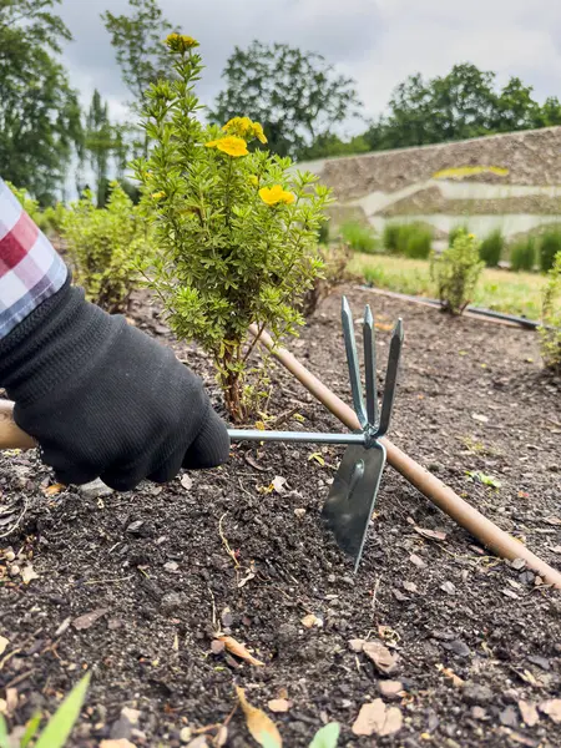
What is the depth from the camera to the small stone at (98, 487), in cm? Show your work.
Edges: (79, 493), (110, 487)
Physical span across the view ~ 2.5 cm
Span in the image = sqrt((110 - 79)**2 + (493 - 487)**2) = 32 px
Focal length ~ 610 px
Depth = focal length * physical span / span in the image = 610 * 2.5 / 32 = 47.7 cm
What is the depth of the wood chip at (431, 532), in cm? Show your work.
Edges: (413, 529), (446, 537)
Physical span across the view ~ 2.8 cm
Span in the image = sqrt((446 - 413)**2 + (537 - 529)**2) = 34 px
Depth = focal length * physical span / span in the image = 610 * 2.8 / 34 = 50.2 cm
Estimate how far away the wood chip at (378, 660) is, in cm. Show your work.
Edges: (365, 642), (394, 673)
Physical span across the view ~ 2.6 cm
Span in the image = sqrt((394 - 365)**2 + (673 - 642)**2) = 42 px
Depth = focal length * physical span / span in the image = 610 * 2.6 / 42 = 37.8 cm
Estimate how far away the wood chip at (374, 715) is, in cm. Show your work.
Edges: (353, 724), (402, 723)
Physical span across the view ~ 2.6 cm
Span in the image = sqrt((402 - 353)**2 + (724 - 723)**2) = 49 px
Depth = focal length * physical span / span in the image = 610 * 2.6 / 49 = 32.4 cm
